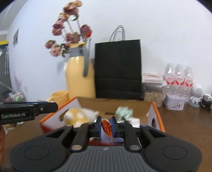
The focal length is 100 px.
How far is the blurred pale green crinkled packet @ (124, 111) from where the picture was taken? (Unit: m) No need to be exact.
0.33 m
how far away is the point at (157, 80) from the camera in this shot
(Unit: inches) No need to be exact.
15 in
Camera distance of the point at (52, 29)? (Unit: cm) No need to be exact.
44 cm
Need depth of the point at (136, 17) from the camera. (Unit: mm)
436 mm
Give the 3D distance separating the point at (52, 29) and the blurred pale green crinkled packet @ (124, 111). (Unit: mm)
619 mm
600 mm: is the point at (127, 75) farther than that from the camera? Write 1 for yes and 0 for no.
0
